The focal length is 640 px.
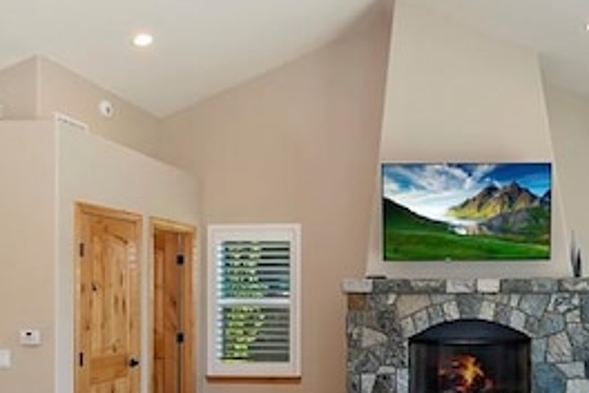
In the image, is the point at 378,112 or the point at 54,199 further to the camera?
the point at 378,112

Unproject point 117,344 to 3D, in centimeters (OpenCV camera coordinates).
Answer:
(-129, 116, 520)

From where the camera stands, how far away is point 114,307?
521cm

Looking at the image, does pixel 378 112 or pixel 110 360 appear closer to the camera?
pixel 110 360

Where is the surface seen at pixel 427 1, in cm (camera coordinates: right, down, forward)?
(117, -164, 555)

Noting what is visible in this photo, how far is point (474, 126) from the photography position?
5514 mm

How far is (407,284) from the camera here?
17.1ft

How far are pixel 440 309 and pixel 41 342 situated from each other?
2.89 metres

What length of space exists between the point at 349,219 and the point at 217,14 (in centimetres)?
218

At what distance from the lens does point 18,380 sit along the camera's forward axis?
15.0ft

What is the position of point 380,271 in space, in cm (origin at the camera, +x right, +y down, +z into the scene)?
(77, 66, 553)

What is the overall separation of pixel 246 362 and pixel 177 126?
2.47 meters

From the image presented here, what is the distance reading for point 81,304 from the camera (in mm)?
4824

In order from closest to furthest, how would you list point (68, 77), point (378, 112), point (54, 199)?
point (54, 199) < point (68, 77) < point (378, 112)

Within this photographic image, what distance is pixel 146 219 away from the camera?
226 inches

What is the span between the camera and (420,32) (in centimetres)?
577

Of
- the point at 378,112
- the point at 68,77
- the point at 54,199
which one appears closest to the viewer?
the point at 54,199

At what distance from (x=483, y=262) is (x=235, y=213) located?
8.57 feet

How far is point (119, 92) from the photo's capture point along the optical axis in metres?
6.17

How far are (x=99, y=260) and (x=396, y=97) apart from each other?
273 centimetres

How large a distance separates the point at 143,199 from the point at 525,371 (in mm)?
3546

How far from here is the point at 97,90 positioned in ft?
19.3

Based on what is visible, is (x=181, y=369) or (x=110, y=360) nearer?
(x=110, y=360)
